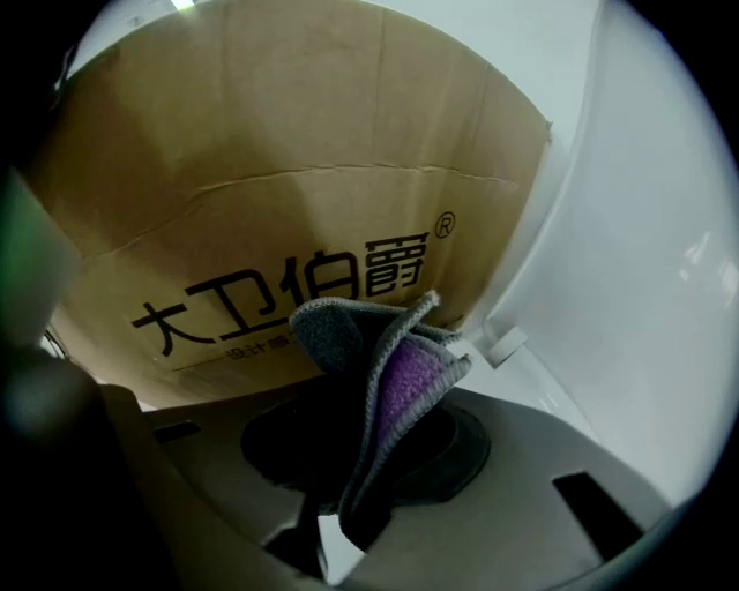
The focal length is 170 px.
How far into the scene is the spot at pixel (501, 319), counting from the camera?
Approx. 12.6 cm
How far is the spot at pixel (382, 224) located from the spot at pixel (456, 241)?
Approx. 12.1 cm
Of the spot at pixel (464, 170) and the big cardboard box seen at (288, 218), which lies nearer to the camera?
The big cardboard box seen at (288, 218)
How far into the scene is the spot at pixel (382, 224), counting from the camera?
Approx. 15.7 cm
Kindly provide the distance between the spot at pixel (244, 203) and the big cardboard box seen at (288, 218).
Approx. 3.3 cm
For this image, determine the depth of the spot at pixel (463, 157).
Approx. 13.6 cm
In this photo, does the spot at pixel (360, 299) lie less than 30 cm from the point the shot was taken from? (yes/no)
Yes
